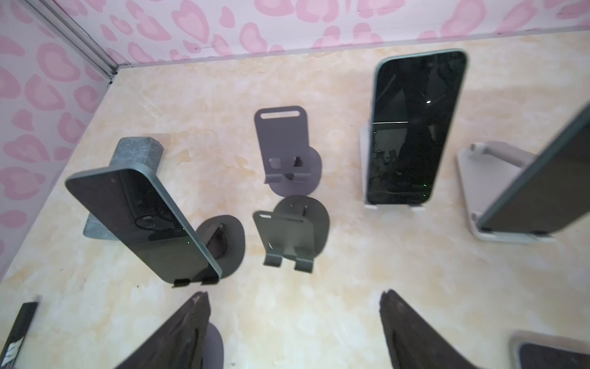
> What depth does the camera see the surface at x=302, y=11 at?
Its depth is about 37.2 centimetres.
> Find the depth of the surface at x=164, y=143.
Maybe 38.4 centimetres.
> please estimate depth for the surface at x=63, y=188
It's roughly 39.1 centimetres from the lens.
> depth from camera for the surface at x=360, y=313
Roughly 23.2 centimetres.
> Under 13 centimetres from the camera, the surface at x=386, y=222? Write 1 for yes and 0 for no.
0
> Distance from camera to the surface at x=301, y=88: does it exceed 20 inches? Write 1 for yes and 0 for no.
0
